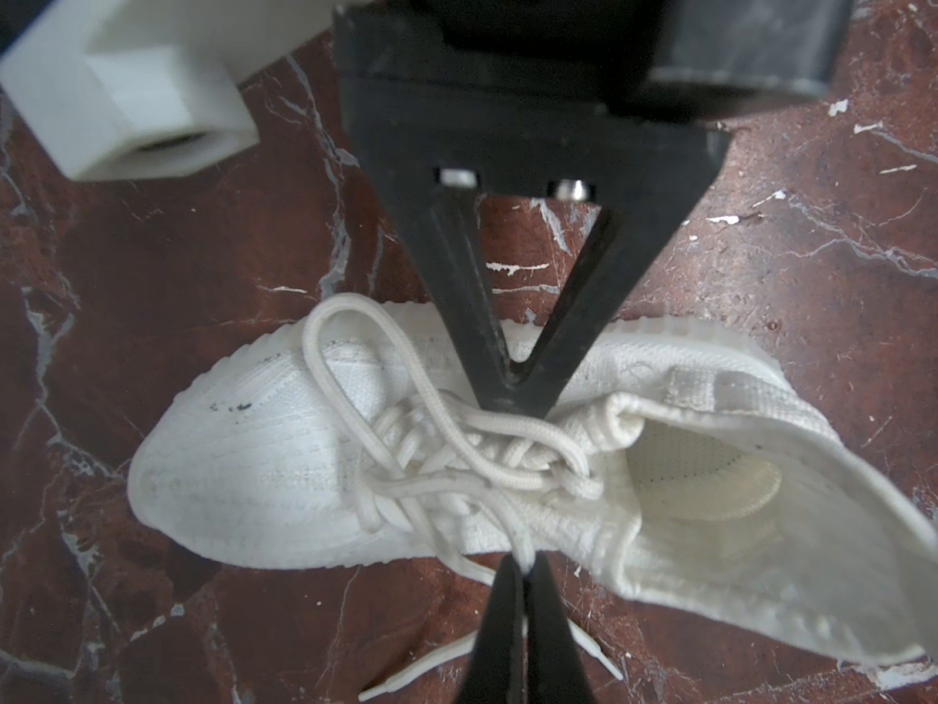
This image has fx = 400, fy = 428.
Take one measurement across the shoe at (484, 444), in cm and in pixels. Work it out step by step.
Actual size ≈ 21.3 cm
Edges: (179, 394), (927, 519)
Apparent size = √((927 − 179)² + (519 − 394)²) = 758 px
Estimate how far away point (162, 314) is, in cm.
16.6
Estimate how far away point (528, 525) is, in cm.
11.0
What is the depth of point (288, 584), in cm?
17.5
